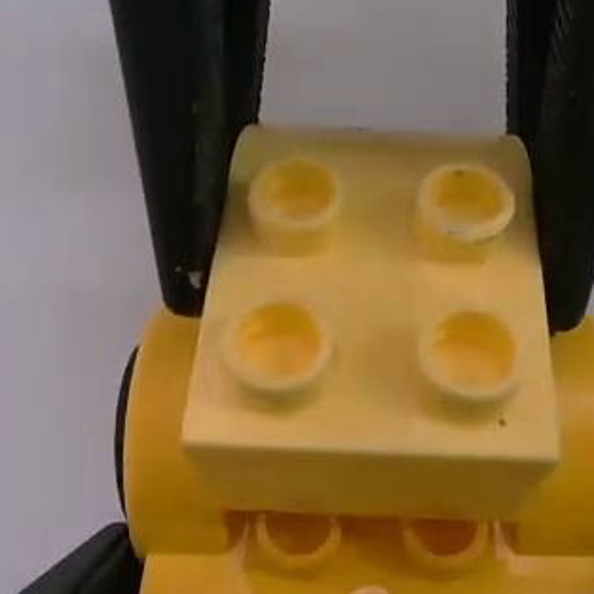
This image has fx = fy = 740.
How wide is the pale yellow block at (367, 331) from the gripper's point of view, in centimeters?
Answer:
3.3 centimeters
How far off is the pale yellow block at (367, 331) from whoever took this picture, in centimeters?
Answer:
7.0 centimeters
